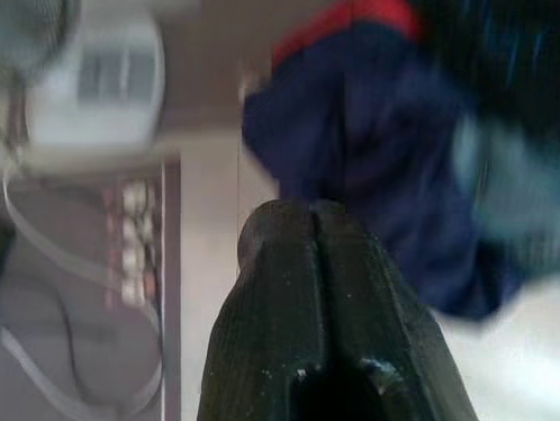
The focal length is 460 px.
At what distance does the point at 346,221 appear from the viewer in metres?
0.078

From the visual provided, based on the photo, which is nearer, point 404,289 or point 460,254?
point 404,289

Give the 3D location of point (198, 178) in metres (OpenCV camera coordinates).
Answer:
(-0.133, -0.053, 0.750)

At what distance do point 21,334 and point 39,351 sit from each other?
1.79 inches

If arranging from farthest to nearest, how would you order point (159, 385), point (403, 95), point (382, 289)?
point (159, 385), point (403, 95), point (382, 289)

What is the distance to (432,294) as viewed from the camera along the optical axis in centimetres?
35.5

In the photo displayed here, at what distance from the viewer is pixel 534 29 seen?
0.328 metres

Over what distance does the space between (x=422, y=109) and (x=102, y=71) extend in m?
0.595

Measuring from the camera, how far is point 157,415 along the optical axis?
710 millimetres

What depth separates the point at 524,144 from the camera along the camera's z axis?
324 mm

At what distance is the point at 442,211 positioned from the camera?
0.342 m

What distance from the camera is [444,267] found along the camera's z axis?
0.350 meters

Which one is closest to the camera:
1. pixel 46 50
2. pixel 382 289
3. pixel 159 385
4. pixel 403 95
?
pixel 382 289

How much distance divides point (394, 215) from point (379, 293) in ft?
0.990

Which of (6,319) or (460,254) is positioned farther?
(6,319)

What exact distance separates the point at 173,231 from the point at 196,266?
0.227ft

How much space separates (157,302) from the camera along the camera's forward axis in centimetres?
73.5

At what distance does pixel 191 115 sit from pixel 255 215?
0.699 meters

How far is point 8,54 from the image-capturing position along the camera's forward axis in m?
0.473

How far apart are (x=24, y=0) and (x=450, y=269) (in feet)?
1.602

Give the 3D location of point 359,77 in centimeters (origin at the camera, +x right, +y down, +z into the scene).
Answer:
(6.0, -10.2, 34.6)

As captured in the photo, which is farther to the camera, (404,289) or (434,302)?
(434,302)

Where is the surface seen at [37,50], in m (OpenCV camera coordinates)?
(-0.268, -0.177, 0.498)
